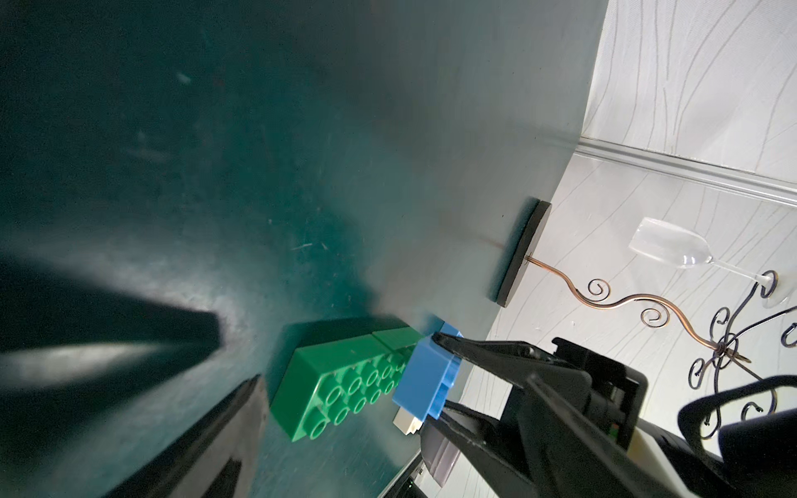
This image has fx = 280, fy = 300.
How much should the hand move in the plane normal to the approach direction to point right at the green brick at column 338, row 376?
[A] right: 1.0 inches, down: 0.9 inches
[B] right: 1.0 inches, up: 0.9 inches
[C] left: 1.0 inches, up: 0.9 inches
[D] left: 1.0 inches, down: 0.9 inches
[D]
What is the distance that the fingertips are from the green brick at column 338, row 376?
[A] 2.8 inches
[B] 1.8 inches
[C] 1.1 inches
[B]
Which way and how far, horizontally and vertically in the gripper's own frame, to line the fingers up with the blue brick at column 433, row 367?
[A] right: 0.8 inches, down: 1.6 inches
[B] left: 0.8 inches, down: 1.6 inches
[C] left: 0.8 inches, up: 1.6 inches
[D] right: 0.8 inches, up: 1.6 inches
[A]
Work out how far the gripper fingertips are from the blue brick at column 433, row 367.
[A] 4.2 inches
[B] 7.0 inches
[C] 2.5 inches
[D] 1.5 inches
[C]
